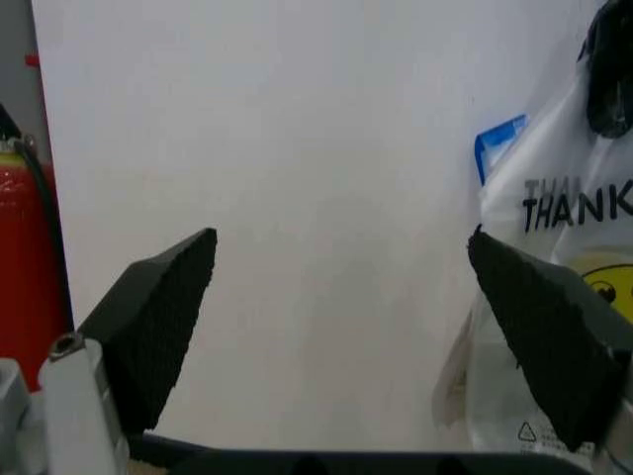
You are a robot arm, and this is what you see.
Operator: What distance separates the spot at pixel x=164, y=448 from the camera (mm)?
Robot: 620 millimeters
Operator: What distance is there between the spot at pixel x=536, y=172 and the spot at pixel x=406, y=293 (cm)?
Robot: 21.0 centimeters
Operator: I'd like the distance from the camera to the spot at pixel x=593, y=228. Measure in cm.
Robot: 40.8 centimeters
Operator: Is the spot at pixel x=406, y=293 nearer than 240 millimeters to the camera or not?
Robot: nope
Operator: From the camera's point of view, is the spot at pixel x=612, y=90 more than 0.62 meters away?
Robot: nope
